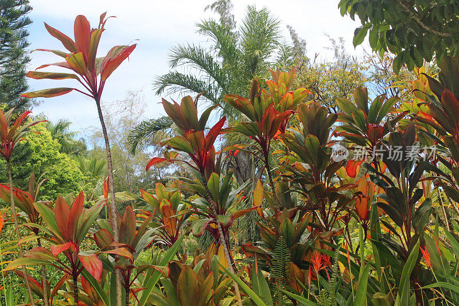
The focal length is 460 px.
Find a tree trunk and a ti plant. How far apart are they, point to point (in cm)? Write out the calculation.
Tree trunk: at (111, 197), depth ≈ 279.2 cm
Ti plant: at (86, 79), depth ≈ 305.3 cm
Offset in the image plane ≈ 79.0 cm
Depth offset = 305.3 - 279.2 = 26.1 cm
Total distance = √(offset in the image plane² + depth offset²) = √(79.0² + 26.1²) = 83.2 cm
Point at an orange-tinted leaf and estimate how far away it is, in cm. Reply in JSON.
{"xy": [50, 75], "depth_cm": 306.3}
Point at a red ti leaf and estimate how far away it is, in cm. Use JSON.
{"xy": [47, 92], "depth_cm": 306.9}
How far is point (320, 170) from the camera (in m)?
4.256
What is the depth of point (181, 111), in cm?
362.8
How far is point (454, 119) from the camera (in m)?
3.978
